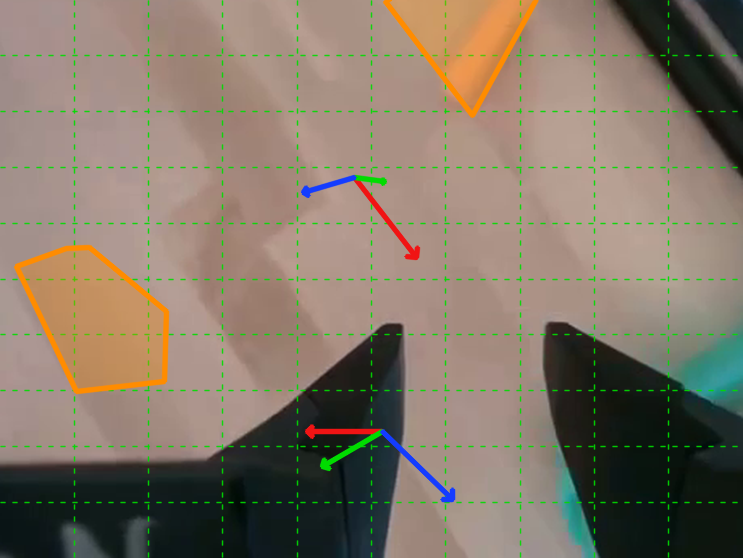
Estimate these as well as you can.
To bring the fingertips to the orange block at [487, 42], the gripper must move 22 millimetres to the right, 68 millimetres up and 195 millimetres forward.
